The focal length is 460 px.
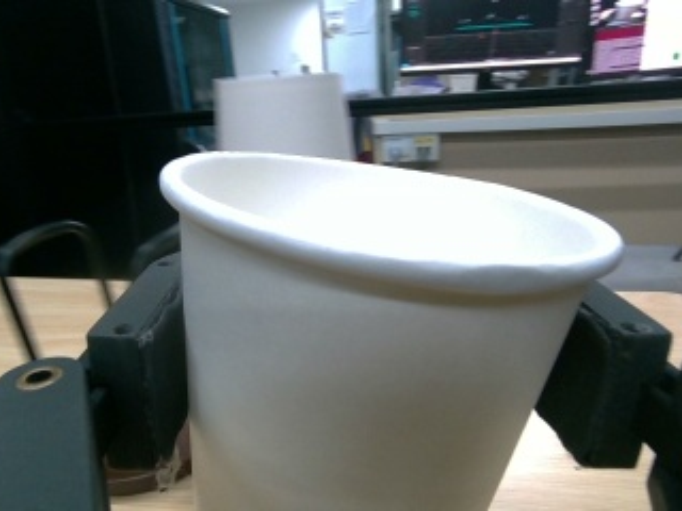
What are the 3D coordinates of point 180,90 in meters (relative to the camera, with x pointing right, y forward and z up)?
(-0.521, 1.468, 0.534)

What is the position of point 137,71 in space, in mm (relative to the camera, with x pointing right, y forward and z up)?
(-564, 1250, 511)

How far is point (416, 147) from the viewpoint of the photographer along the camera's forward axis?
1430mm

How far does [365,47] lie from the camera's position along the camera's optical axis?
171.94 inches

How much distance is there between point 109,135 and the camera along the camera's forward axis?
1.237 metres

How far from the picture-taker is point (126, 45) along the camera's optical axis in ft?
3.976

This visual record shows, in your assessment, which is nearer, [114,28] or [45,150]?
[114,28]

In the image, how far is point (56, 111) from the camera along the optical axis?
123.0 cm

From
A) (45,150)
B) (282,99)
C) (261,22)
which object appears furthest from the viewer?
(261,22)

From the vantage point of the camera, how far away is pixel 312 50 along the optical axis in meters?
4.374

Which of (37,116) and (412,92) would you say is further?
(412,92)

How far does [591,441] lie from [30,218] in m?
1.572

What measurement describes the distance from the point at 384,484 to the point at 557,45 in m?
1.889

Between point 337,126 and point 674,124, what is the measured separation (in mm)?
1448

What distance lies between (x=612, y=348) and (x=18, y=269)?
1.627m

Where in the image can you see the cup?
(367,352)

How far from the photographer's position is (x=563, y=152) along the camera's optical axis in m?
1.366

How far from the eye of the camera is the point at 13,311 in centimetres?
22.6
